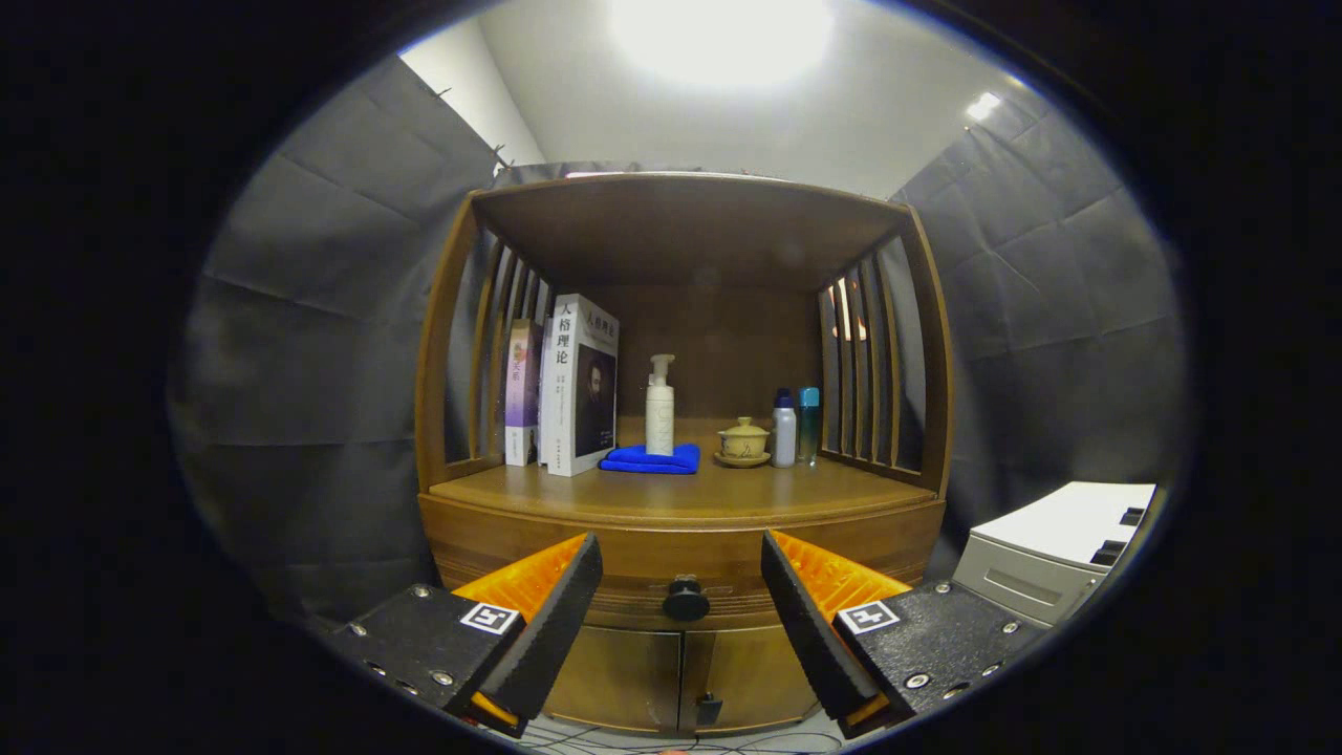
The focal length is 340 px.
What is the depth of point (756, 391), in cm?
64.0
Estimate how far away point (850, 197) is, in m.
0.299
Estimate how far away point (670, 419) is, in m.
0.530
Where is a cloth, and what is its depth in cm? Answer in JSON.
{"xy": [626, 459], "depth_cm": 46.9}
